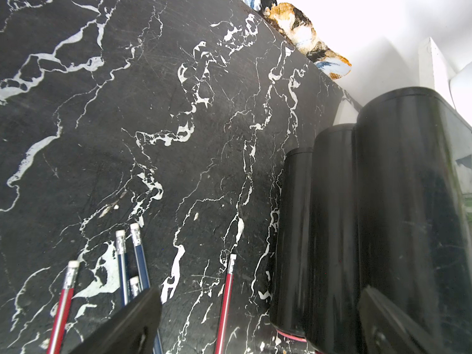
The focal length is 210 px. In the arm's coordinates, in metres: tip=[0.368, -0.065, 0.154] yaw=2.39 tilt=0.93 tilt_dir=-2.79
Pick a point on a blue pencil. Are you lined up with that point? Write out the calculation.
Blue pencil: pixel (134, 228)
Spot straight below the gripper: (188, 278)
Gap right in the picture ~ -0.054 m
Gap up in the picture ~ 0.043 m
Picture right, in the arm's axes = (cos(yaw), sin(yaw)) = (cos(2.39), sin(2.39)) = (-0.731, 0.683)
Picture up, in the arm's axes = (-sin(yaw), cos(yaw)) = (-0.683, -0.731)
Move = gap right * picture right + gap up * picture up = -0.054 * (-0.731, 0.683) + 0.043 * (-0.683, -0.731) = (0.010, -0.068) m
Goal = tip + move = (0.368, -0.065) + (0.010, -0.068) = (0.378, -0.133) m
Length of the move = sqrt(0.010**2 + (-0.068)**2) = 0.069 m
Lined up (within 0.02 m)? 0.069 >= 0.02, so no
